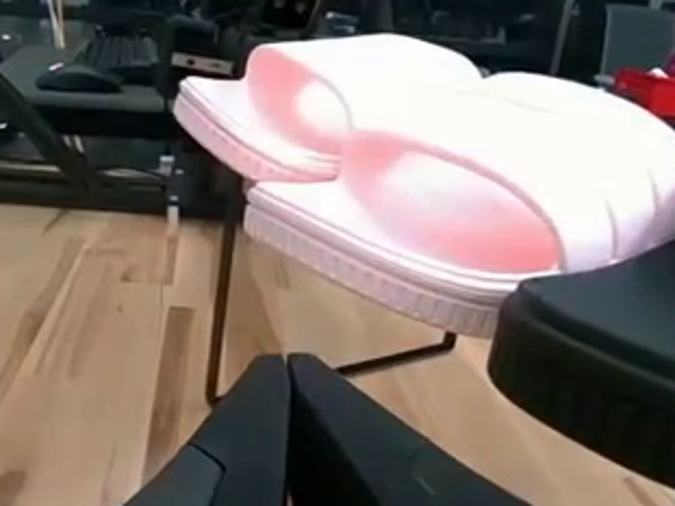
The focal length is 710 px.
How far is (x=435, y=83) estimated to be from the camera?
28.6 centimetres

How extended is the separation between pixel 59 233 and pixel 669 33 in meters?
3.860

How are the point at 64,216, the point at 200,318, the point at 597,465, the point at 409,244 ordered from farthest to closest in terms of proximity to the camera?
1. the point at 64,216
2. the point at 200,318
3. the point at 597,465
4. the point at 409,244

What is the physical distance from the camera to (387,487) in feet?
0.218

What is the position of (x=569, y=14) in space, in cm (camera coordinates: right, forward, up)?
(119.7, 392.7, 125.3)

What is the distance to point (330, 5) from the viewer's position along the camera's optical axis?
59.4 centimetres

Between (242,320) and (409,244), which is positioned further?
(242,320)

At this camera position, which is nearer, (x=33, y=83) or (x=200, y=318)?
(x=200, y=318)

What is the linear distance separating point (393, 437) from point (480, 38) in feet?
13.316

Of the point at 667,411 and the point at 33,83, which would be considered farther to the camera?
the point at 33,83

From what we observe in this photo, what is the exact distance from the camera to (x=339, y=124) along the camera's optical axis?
0.272 meters

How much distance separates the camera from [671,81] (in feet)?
8.310

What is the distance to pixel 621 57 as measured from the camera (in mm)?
3794

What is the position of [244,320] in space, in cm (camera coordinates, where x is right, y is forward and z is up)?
(-7.3, 53.8, -5.2)

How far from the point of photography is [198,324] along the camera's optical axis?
518mm

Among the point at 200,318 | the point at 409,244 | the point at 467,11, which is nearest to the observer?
the point at 409,244

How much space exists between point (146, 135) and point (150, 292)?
535 mm

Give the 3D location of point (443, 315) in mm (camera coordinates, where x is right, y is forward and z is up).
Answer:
(31, 218, -19)

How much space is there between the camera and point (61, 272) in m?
0.567

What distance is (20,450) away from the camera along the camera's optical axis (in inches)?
13.81

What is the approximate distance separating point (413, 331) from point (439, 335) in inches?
0.81

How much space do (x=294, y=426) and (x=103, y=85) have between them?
3.398 feet

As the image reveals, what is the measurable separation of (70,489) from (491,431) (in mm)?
252
